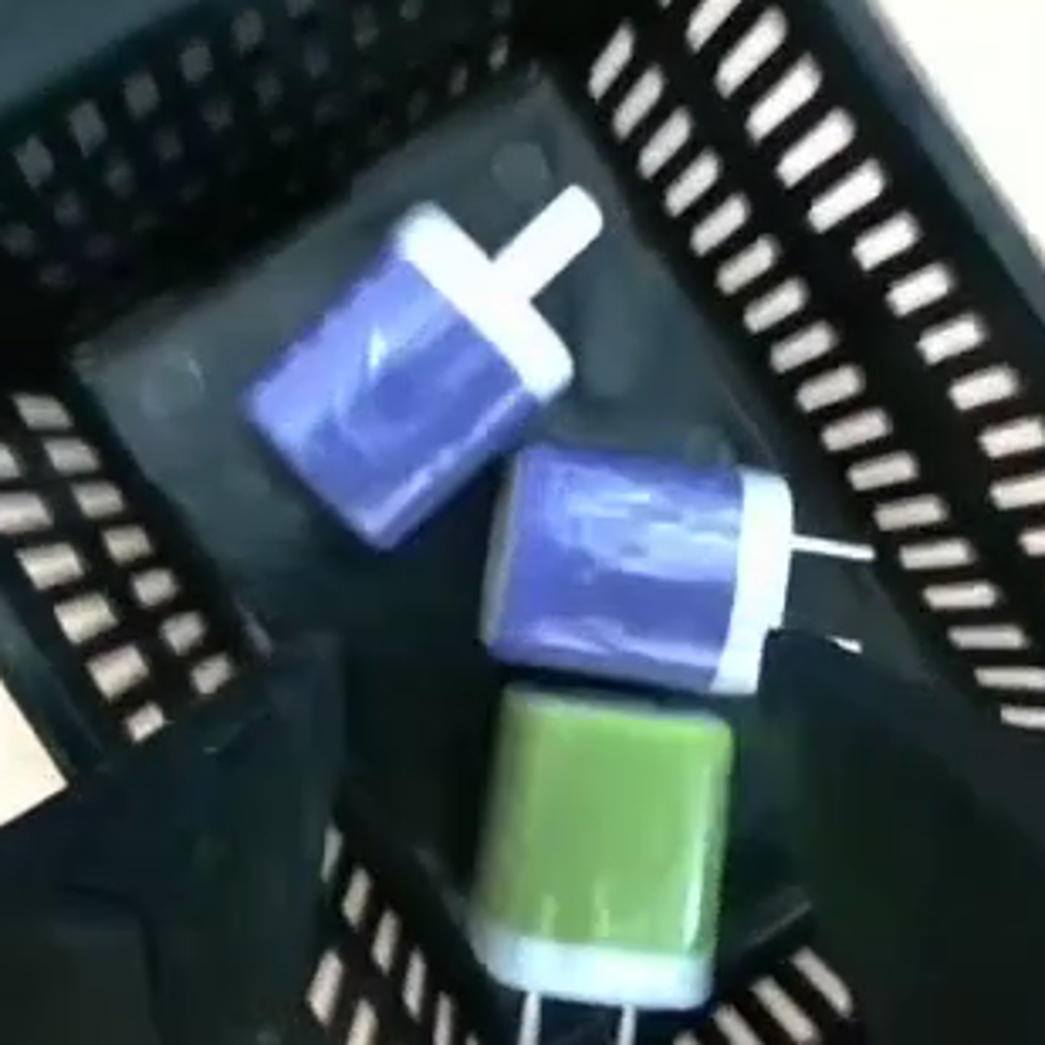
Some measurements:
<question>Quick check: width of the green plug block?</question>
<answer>3 cm</answer>
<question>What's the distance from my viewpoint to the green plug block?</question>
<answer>12 cm</answer>
